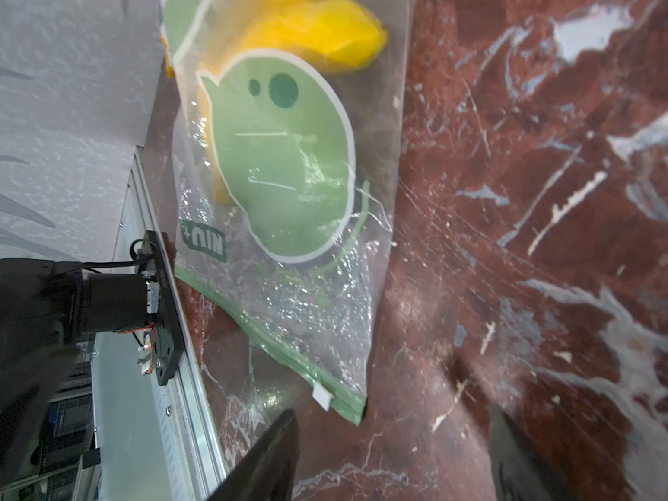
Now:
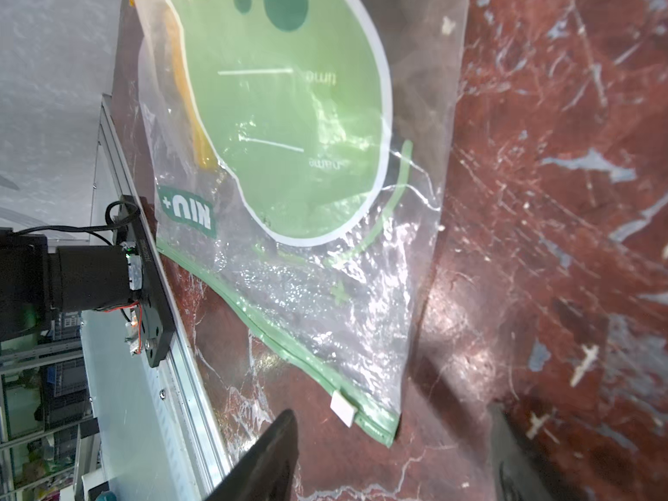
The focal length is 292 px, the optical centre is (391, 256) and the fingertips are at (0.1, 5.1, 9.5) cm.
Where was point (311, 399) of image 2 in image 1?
[299, 395]
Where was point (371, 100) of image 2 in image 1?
[341, 153]
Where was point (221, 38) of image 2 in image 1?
[238, 111]
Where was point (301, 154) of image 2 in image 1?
[293, 191]
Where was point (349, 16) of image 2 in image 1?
[325, 98]
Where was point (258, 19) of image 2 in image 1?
[264, 100]
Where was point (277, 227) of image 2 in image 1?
[275, 249]
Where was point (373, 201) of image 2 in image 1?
[345, 225]
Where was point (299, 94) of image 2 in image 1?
[292, 149]
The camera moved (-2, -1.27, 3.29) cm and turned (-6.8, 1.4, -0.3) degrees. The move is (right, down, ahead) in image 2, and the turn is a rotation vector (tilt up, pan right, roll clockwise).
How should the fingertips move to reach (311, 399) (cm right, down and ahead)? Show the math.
Match in image 1: (299, 395)
Lens distortion: small
Without the rotation = (299, 395) rotated by (6.8, -1.4, 0.3) degrees = (295, 355)
Disparity in y = 355 - 399 = -44 px
Pixels from centre = 355 - 256 = 99 px
Depth = (focal length × move down - pixels from centre × move ahead) / disparity = (292 × (-1.27) - 99 × 3.29) / (-44) = (-370.84 - 325.71) / (-44) = -696.55 / (-44) = 15.8 cm
Right of the camera ≈ -4.3 cm
Down from the camera ≈ 7.2 cm
Offset = (right, down, depth) - fingertips = (-4.3, 7.2, 15.8) - (0.1, 5.1, 9.5) = (-4.4, 2.1, 6.3) cm
Between the fingers? no
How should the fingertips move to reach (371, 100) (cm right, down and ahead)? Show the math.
Match in image 1: (341, 153)
Lens distortion: small
Without the rotation = (341, 153) rotated by (6.8, -1.4, 0.3) degrees = (332, 111)
Disparity in x = 332 - 371 = -39 px
Pixels from centre = 332 - 391 = -59 px
Depth = (focal length × move right - pixels from centre × move ahead) / disparity = (292 × (-2) - (-59) × 3.29) / (-39) = (-584 - (-194.11)) / (-39) = -389.89 / (-39) = 10.0 cm
Right of the camera ≈ -0.7 cm
Down from the camera ≈ -5.0 cm
Offset = (right, down, depth) - fingertips = (-0.7, -5.0, 10.0) - (0.1, 5.1, 9.5) = (-0.8, -10.1, 0.5) cm
Between the fingers? no
